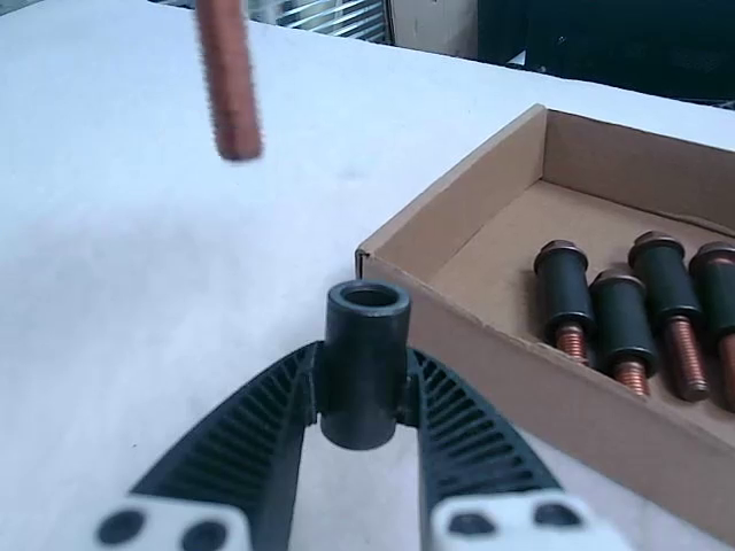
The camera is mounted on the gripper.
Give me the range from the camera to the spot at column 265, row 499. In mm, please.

83 millimetres

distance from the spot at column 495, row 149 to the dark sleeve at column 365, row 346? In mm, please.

161 millimetres

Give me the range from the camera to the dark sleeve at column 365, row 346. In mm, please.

114 millimetres

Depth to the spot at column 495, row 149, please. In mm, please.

244 millimetres

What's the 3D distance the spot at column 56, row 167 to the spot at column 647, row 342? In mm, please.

329 millimetres

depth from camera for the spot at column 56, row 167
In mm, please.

313 millimetres

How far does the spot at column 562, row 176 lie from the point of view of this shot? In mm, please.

285 millimetres

